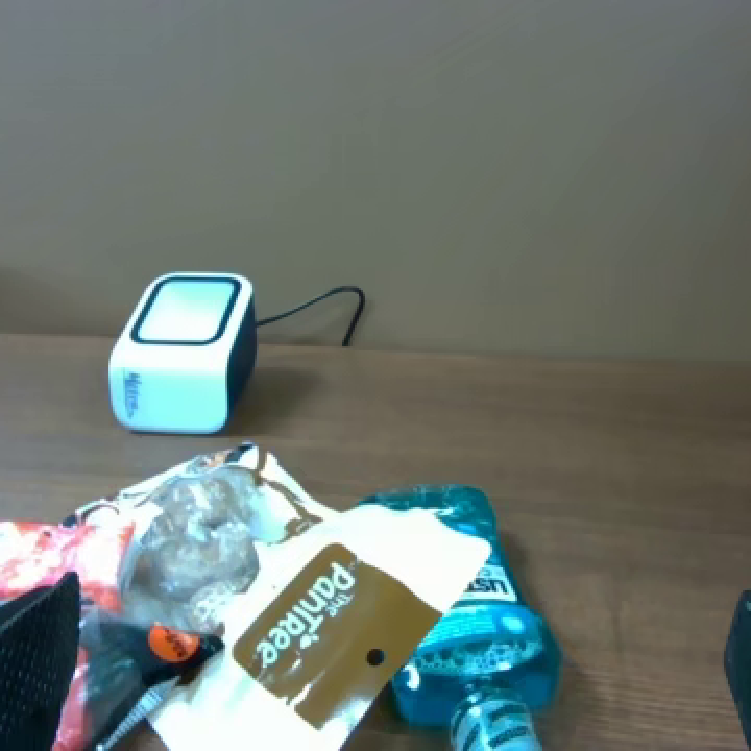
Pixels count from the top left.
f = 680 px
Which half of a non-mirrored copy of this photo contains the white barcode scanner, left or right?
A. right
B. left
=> B
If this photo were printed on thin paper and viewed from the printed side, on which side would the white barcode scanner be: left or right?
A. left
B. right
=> A
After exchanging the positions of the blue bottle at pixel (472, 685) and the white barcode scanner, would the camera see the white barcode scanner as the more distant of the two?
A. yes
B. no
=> B
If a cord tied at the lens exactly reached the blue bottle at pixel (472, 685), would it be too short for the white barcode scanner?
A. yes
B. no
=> A
